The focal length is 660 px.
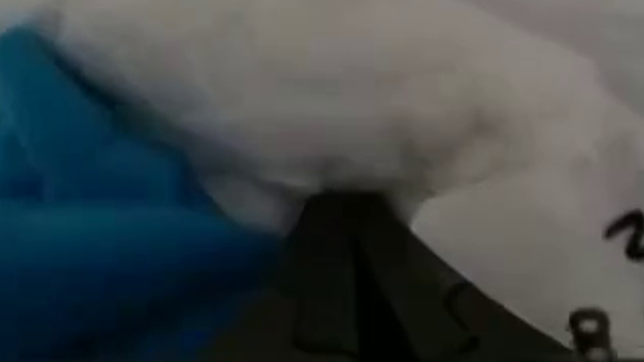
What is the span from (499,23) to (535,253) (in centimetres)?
3.9

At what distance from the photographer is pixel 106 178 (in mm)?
106

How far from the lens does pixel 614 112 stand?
0.379 ft

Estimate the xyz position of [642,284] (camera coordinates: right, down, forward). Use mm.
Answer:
(54, 17, 116)

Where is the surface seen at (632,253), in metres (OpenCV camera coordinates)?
(0.052, 0.012, 0.115)

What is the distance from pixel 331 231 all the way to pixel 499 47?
1.78 inches

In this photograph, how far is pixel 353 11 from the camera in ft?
0.348

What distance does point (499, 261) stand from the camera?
0.357 ft

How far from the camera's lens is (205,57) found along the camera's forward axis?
10.6 cm

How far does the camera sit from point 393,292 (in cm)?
7.5

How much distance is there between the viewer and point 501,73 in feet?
0.359

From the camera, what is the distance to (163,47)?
4.18 inches

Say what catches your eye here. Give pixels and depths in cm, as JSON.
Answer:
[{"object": "white cloth", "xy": [298, 13], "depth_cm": 10.5}, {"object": "turquoise garment", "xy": [15, 278], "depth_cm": 9.7}]

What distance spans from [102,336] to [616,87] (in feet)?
0.314
